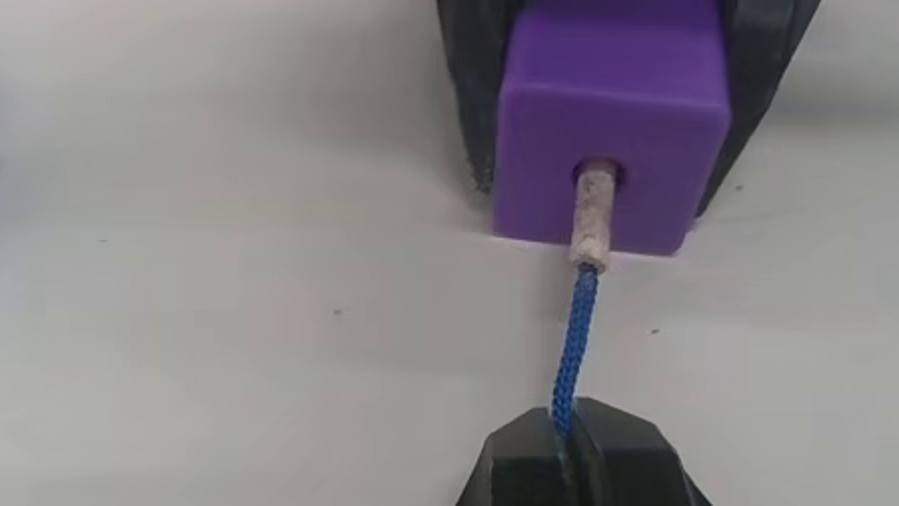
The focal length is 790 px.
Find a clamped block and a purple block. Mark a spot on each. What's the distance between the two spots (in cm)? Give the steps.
Clamped block: at (544, 31), depth ≈ 10.8 cm
Purple block: at (616, 75), depth ≈ 10.4 cm
Offset across the image ≈ 1.2 cm
Depth offset = 10.8 - 10.4 = 0.4 cm
Straight-line distance = √(offset across the image² + depth offset²) = √(1.2² + 0.4²) = 1.3 cm
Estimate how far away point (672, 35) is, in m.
0.109
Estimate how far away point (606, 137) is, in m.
0.107
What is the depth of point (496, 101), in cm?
11.5
